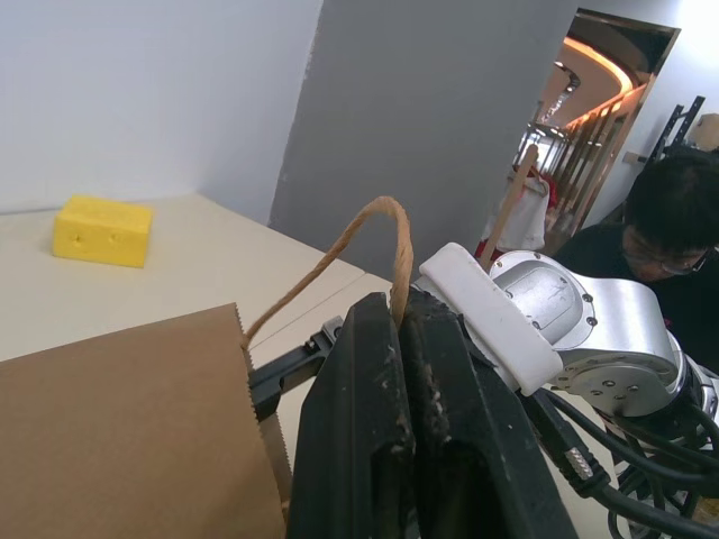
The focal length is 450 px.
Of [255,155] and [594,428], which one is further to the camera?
[255,155]

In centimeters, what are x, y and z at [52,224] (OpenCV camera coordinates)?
(-38.3, -6.0, 54.3)

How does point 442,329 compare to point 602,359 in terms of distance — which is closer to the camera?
point 442,329

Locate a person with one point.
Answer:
(674, 212)

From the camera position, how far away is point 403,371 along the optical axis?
0.068 meters

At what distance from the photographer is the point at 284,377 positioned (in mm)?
155

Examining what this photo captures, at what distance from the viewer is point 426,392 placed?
6.2cm

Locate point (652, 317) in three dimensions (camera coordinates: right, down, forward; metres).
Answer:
(0.152, 0.024, 0.230)

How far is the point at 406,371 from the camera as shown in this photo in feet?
0.225

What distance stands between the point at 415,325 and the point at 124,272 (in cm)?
50.4

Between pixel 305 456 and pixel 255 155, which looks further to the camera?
pixel 255 155

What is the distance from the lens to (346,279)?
26.62 inches

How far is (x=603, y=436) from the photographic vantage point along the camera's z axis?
0.773 ft

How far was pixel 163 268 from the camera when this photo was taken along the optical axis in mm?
532

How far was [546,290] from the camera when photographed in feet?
0.703

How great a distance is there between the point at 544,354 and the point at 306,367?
82 millimetres

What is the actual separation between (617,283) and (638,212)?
78.8 cm
